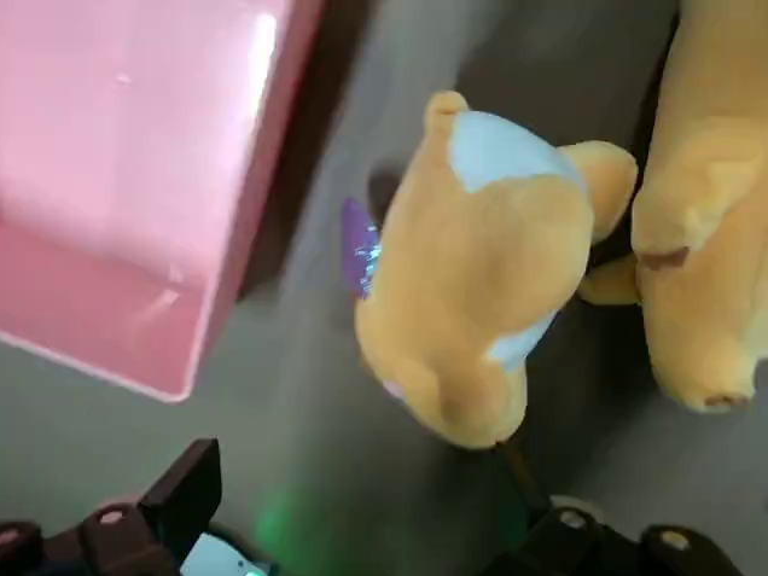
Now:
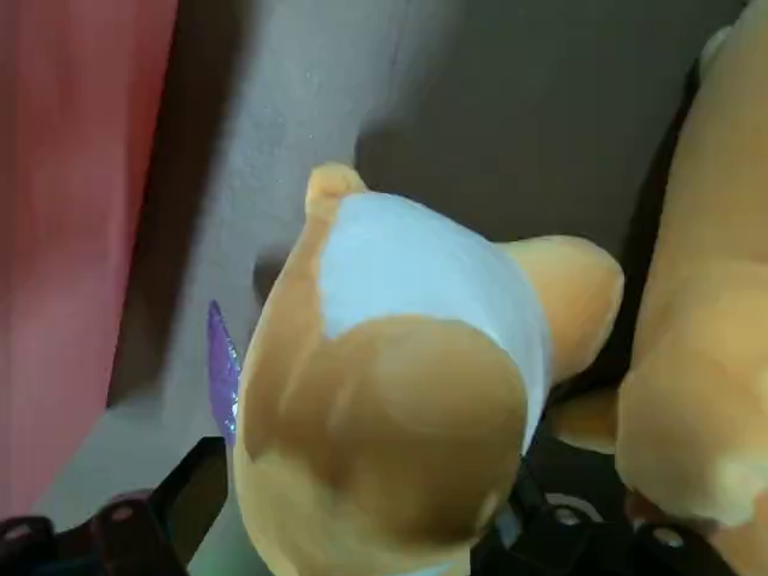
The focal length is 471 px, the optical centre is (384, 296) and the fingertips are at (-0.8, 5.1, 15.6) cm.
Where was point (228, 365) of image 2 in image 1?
[364, 239]
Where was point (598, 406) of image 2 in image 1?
[614, 270]
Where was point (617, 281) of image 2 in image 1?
[632, 169]
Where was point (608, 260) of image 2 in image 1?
[624, 153]
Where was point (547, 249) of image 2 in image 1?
[588, 147]
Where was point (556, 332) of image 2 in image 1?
[595, 203]
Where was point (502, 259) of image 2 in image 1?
[562, 154]
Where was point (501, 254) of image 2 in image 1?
[561, 152]
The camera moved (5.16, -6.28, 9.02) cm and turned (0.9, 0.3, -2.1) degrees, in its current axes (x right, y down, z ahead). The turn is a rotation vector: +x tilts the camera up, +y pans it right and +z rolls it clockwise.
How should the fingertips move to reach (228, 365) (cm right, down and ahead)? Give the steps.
Match in image 1: (364, 239)
Lens distortion: small
With the camera's turn undone = (364, 239) rotated by (-0.9, -0.3, 2.1) degrees = (364, 246)
Disparity in x = 364 − 228 = 136 px
Pixels from centre = 364 − 384 = -20 px
Depth = (focal length × move right − pixels from centre × move ahead) ÷ disparity = (471 × 5.16 − (-20) × 9.02) ÷ 136 = (2430.36 − (-180.4)) ÷ 136 = 2610.76 ÷ 136 = 19.2 cm
Right of the camera = (x − centre x) × depth ÷ focal length = (228 − 384) × 19.2 ÷ 471 = -6.4 cm
Down from the camera = (y − centre y) × depth ÷ focal length = (365 − 296) × 19.2 ÷ 471 = 2.8 cm
From the fingertips = (right, down, depth) − fingertips = (-6.4, 2.8, 19.2) − (-0.8, 5.1, 15.6) = (-5.6, -2.3, 3.6) cm
Between the fingers? no
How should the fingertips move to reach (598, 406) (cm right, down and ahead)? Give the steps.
Match in image 1: (614, 270)
Lens distortion: small
With the camera's turn undone = (614, 270) rotated by (-0.9, -0.3, 2.1) degrees = (611, 286)
Disparity in y = 286 − 406 = -120 px
Pixels from centre = 286 − 296 = -10 px
Depth = (focal length × move down − pixels from centre × move ahead) ÷ disparity = (471 × (-6.28) − (-10) × 9.02) ÷ (-120) = (-2957.88 − (-90.2)) ÷ (-120) = -2867.68 ÷ (-120) = 23.9 cm
Right of the camera = (x − centre x) × depth ÷ focal length = (598 − 384) × 23.9 ÷ 471 = 10.9 cm
Down from the camera = (y − centre y) × depth ÷ focal length = (406 − 296) × 23.9 ÷ 471 = 5.6 cm
From the fingertips = (right, down, depth) − fingertips = (10.9, 5.6, 23.9) − (-0.8, 5.1, 15.6) = (11.7, 0.5, 8.3) cm
Between the fingers? no
